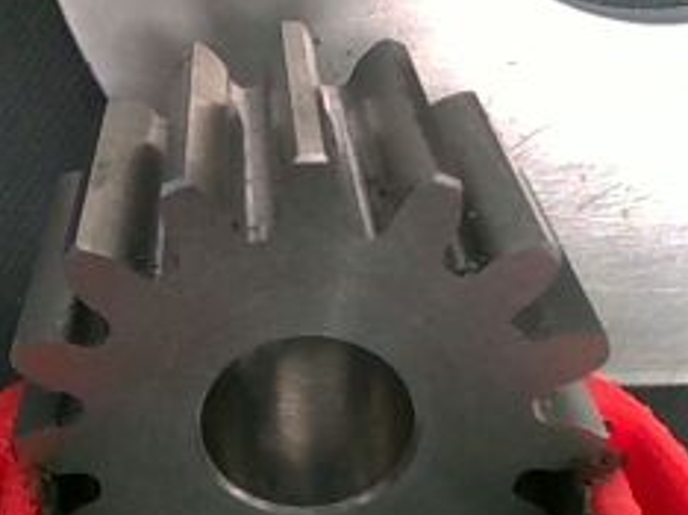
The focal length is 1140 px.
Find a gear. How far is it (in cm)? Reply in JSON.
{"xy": [310, 331], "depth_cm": 7.5}
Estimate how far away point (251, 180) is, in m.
0.078
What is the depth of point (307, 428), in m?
0.085
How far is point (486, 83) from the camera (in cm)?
12.4
